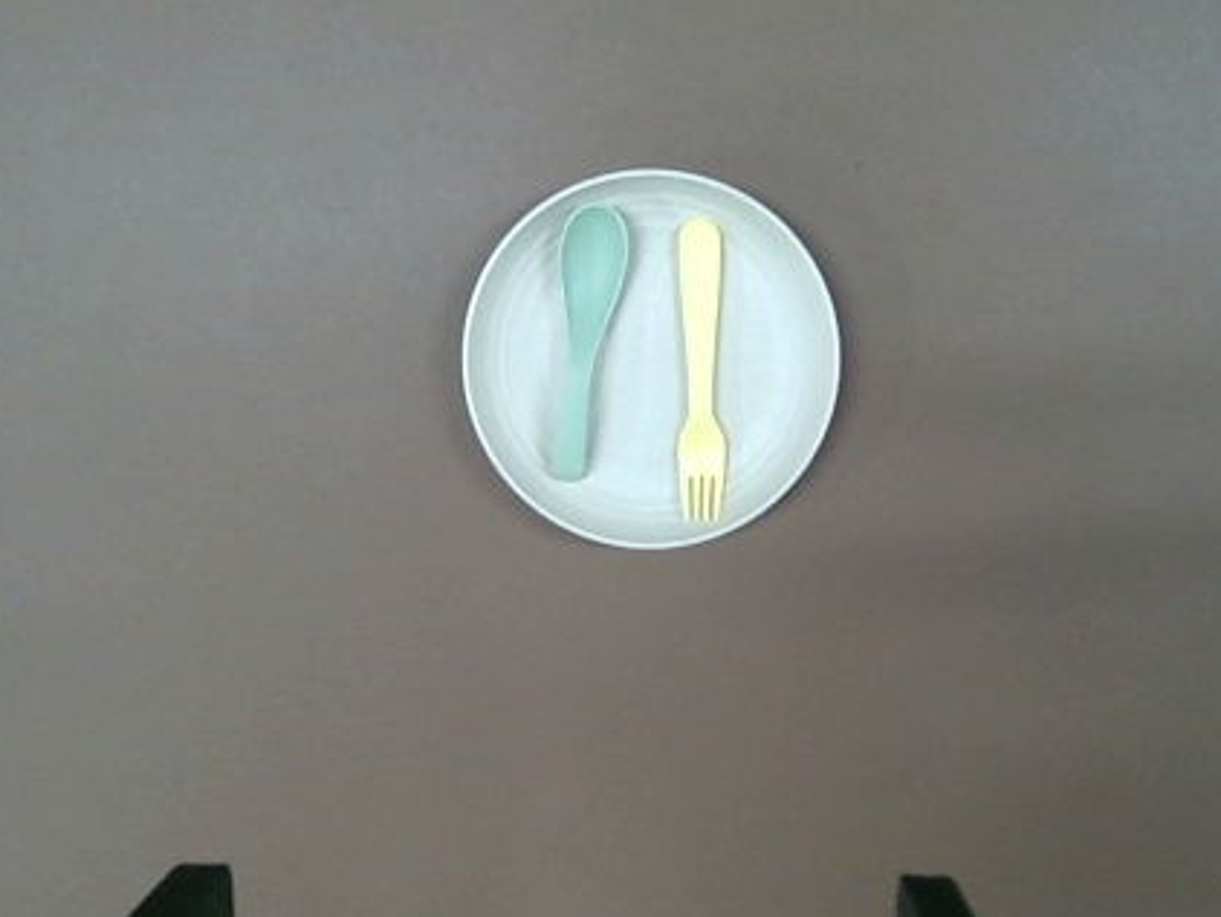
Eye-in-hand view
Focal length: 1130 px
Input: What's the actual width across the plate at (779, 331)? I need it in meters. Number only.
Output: 0.200
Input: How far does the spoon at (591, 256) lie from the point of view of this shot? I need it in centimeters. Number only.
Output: 58.8
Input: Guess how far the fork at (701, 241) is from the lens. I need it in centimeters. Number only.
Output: 59.1
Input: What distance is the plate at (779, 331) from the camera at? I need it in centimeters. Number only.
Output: 60.5
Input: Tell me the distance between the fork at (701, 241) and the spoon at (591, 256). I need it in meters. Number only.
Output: 0.058
